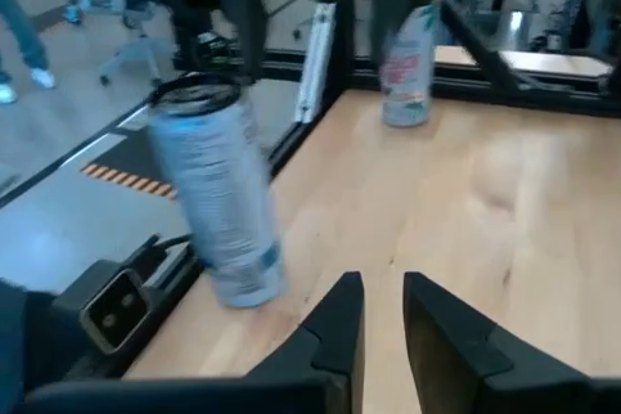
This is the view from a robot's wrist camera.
Let me know the depth of the can.
Answer: Roughly 242 millimetres from the viewpoint.
Tell me the width of the can in the real world.
Answer: About 55 millimetres.
From the image, estimate how long the can really is.
Answer: Best guess, 159 millimetres.
